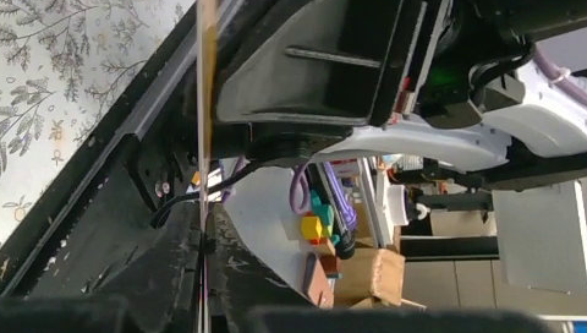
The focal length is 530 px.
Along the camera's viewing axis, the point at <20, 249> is 29.4 cm out.
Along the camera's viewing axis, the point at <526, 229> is 106.9 cm out.
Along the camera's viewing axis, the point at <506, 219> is 110.3 cm out.
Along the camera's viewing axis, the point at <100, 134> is 38.2 cm out.
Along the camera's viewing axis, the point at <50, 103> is 32.7 cm out.
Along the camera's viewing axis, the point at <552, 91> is 42.0 cm out.
